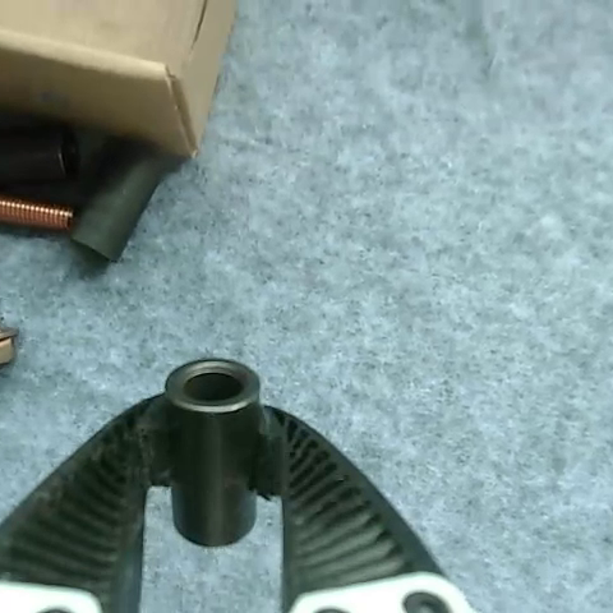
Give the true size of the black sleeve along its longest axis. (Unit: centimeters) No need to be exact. ~4 centimeters
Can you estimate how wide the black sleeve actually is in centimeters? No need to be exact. ~2 centimeters
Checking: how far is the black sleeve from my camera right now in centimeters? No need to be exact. ~11 centimeters
